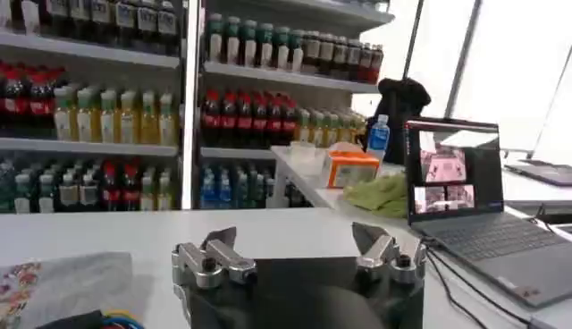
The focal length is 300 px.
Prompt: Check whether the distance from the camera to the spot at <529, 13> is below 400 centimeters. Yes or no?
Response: yes

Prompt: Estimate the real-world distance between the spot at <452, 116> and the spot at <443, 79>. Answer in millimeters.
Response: 321 millimeters

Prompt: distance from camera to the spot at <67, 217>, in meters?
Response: 0.500 meters

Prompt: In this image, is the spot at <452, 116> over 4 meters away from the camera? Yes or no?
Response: no

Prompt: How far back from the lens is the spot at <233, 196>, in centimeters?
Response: 139.7 centimeters

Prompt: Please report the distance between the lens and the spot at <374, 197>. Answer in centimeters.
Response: 71.1 centimeters

